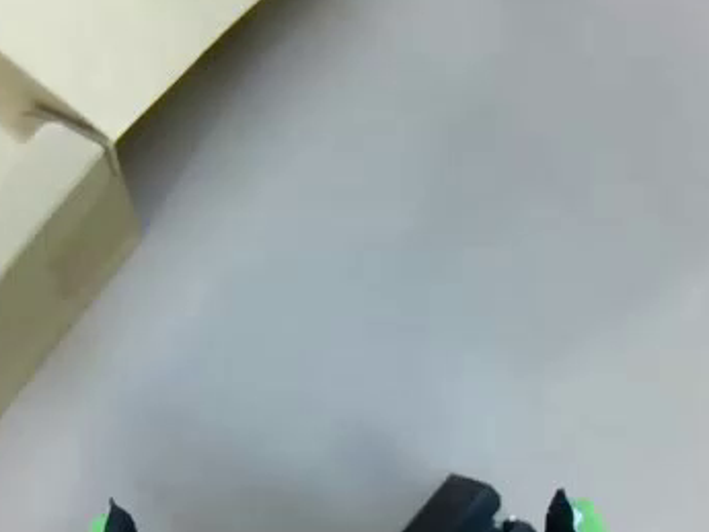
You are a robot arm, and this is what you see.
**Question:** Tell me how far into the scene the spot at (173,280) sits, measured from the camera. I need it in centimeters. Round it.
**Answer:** 25cm

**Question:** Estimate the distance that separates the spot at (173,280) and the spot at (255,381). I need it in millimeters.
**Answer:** 45mm

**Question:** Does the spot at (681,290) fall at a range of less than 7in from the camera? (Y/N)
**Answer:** N

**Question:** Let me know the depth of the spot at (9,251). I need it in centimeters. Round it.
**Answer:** 16cm

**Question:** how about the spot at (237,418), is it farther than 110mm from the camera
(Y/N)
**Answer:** Y

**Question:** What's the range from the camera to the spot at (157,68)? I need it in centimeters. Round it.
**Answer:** 18cm

